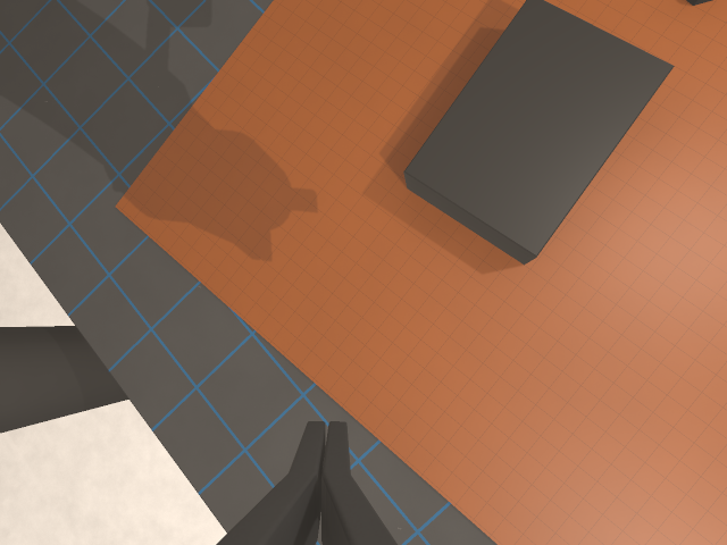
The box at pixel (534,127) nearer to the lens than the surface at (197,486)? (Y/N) Y
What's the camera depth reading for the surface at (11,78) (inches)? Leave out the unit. 14.1
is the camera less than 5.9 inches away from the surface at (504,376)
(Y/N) N
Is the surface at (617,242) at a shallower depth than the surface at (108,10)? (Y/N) Y
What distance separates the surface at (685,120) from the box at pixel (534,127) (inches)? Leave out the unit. 4.1
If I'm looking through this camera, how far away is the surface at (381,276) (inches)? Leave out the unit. 11.2
